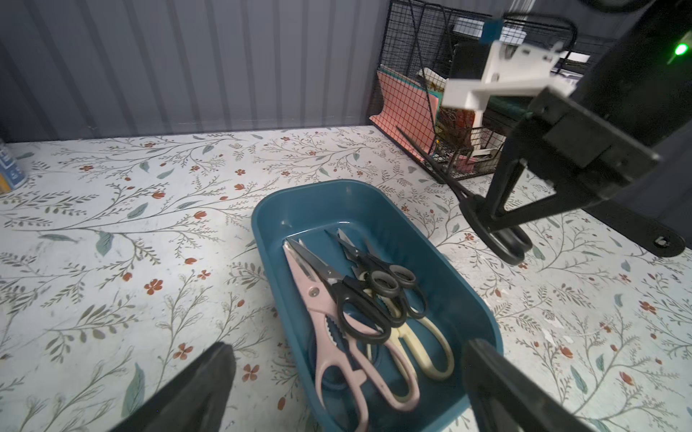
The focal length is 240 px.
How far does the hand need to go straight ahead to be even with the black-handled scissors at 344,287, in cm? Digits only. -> 12.8
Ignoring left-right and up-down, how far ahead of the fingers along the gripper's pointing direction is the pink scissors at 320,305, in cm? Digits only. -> 11.4
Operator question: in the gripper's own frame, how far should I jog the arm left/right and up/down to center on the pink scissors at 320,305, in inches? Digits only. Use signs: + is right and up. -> -1.0, -3.7
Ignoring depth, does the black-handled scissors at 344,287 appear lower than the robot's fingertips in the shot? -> no
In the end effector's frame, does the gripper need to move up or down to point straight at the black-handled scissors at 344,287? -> down
